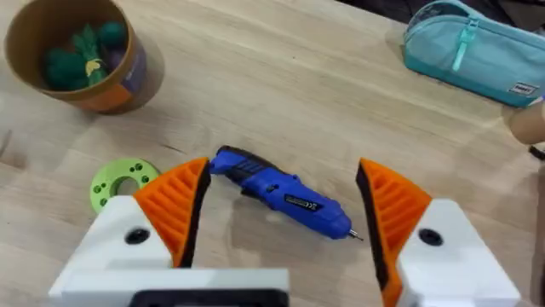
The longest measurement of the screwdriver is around 200 mm.
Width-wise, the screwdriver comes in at 53 mm.
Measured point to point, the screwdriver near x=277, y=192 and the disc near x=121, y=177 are 207 mm apart.
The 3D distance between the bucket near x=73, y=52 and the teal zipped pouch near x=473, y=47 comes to 542 mm.
